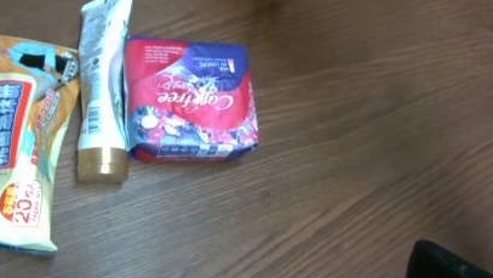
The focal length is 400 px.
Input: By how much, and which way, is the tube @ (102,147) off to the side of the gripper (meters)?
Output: 0.083 to the left
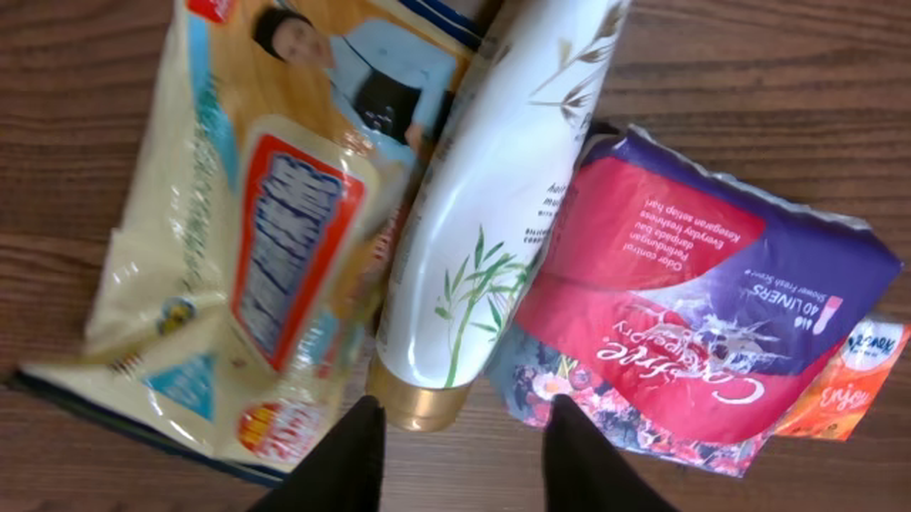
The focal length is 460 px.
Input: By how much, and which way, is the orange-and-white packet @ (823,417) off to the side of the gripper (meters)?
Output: 0.190 to the right
